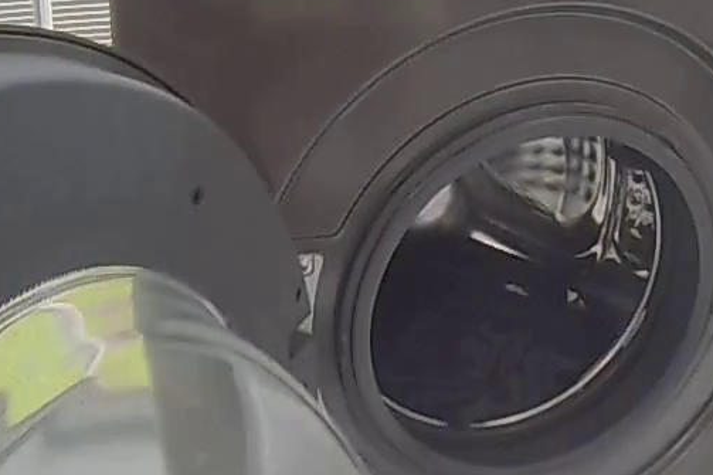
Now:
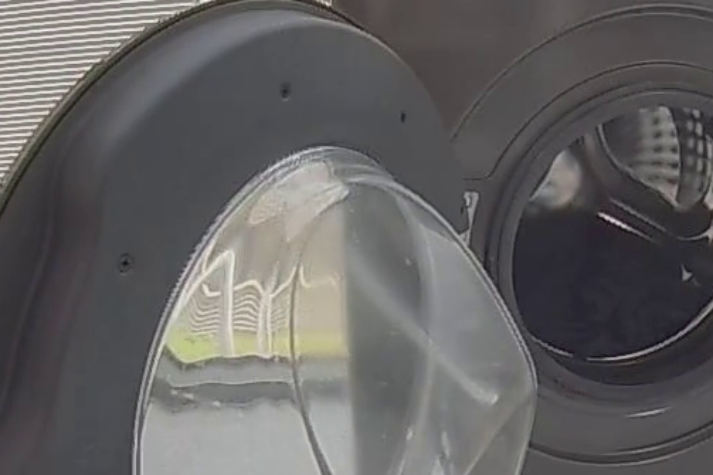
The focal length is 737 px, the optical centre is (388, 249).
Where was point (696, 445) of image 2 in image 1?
out of view
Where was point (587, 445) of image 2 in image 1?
out of view
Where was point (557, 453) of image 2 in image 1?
out of view
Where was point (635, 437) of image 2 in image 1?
out of view
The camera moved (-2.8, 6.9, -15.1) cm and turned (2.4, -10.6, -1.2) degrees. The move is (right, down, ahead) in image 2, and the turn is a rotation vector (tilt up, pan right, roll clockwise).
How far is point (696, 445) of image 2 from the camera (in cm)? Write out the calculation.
In image 1: out of view, so can't triangulate
Estimated depth ≈ 74.1 cm
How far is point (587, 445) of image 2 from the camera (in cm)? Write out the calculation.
In image 1: out of view, so can't triangulate
Estimated depth ≈ 73.0 cm
